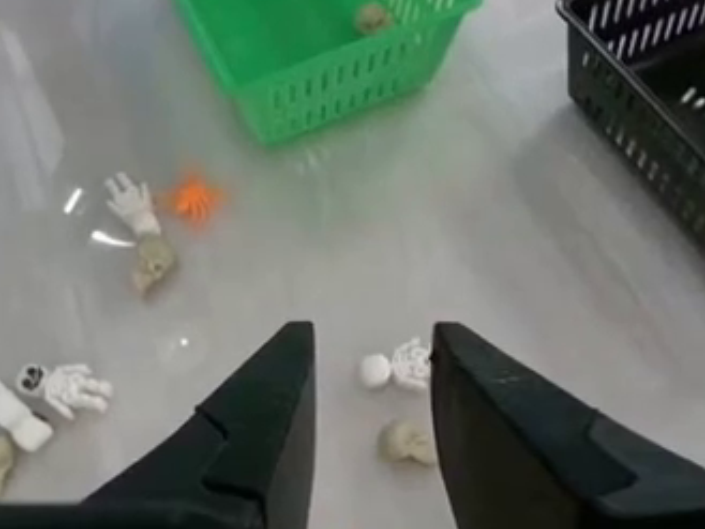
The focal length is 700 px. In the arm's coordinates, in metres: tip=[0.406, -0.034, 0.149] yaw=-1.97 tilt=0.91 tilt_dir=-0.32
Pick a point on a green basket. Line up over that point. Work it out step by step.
Green basket: pixel (305, 73)
Spot straight below the gripper: (395, 527)
Error right in the image ≈ -0.027 m
Error up in the image ≈ 0.156 m
Image right, in the arm's axes = (cos(yaw), sin(yaw)) = (cos(-1.97), sin(-1.97)) = (-0.389, -0.921)
Image up, in the arm's axes = (-sin(yaw), cos(yaw)) = (0.921, -0.389)
Move = error right × image right + error up × image up = -0.027 × (-0.389, -0.921) + 0.156 × (0.921, -0.389) = (0.154, -0.036) m
Goal = tip + move = (0.406, -0.034) + (0.154, -0.036) = (0.560, -0.070) m
Distance to move = √(0.154² + (-0.036)²) = 0.158 m
Already lined up (within 0.02 m)? 0.158 ≥ 0.02, so no
